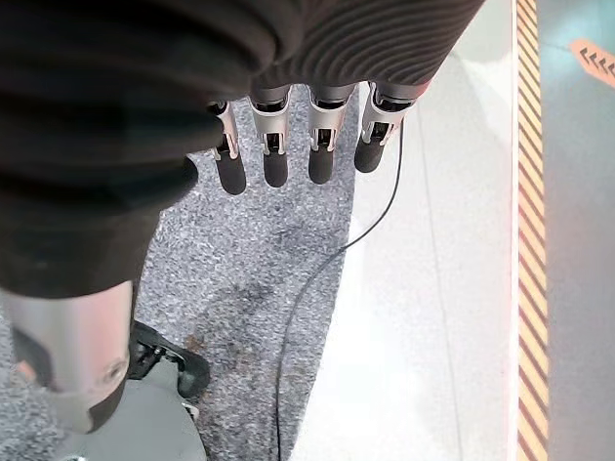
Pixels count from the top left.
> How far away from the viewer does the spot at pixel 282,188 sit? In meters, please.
~0.589 metres.
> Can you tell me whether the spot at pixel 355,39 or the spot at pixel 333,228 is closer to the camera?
The spot at pixel 355,39.
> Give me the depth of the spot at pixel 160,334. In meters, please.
~0.452 metres.
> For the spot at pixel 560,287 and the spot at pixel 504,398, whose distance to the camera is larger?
The spot at pixel 560,287.
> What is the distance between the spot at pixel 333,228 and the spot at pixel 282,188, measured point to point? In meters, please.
~0.124 metres.
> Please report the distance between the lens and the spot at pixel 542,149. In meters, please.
~0.906 metres.
